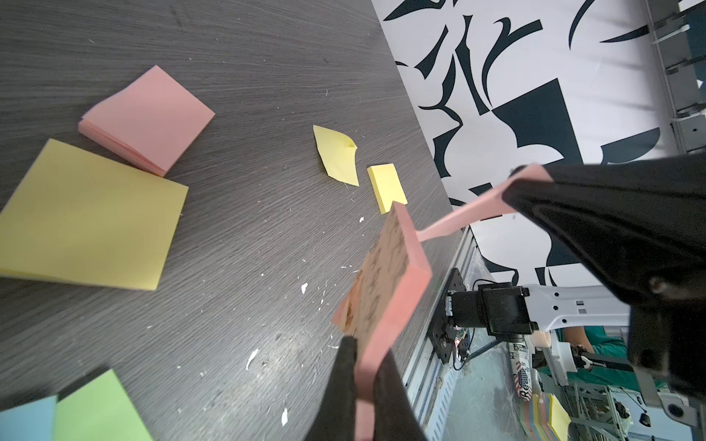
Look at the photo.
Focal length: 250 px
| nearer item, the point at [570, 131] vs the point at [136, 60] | The point at [136, 60]. |
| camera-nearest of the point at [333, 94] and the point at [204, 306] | The point at [204, 306]. |
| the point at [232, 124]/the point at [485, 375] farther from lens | The point at [485, 375]. |
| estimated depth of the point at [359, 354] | 0.074 m. |
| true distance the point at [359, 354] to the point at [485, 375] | 0.641 m. |
